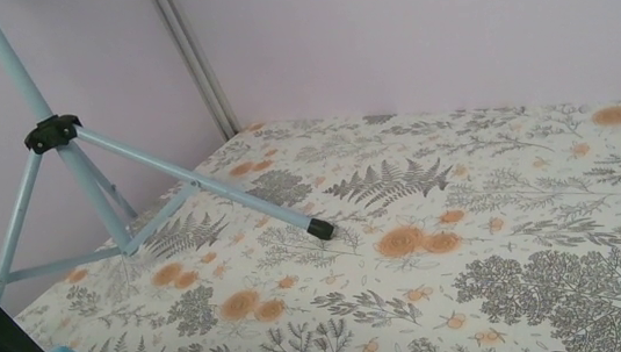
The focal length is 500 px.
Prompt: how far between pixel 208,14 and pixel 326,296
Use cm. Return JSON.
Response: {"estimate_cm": 58.0}

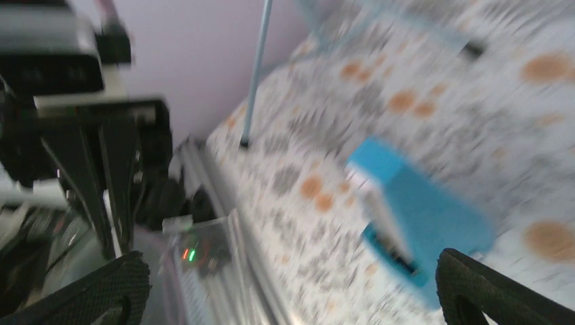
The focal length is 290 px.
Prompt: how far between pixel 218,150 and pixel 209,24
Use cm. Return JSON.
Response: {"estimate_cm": 27.9}

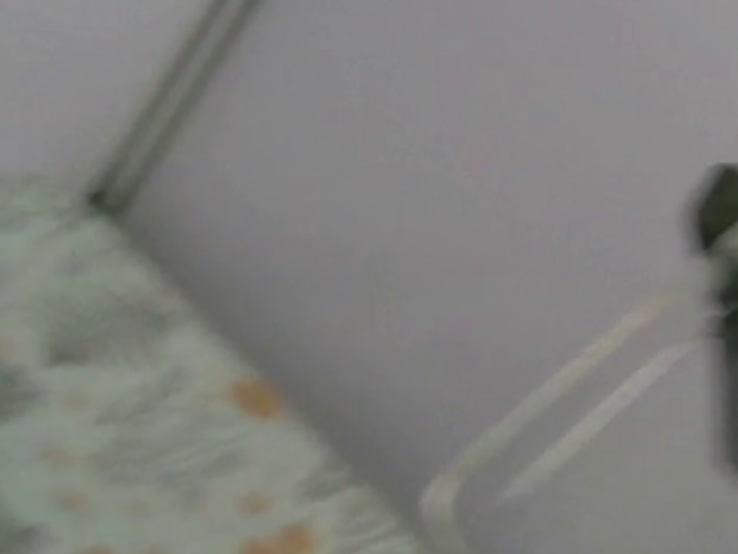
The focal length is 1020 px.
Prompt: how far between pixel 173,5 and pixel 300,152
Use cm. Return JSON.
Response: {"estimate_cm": 15.1}

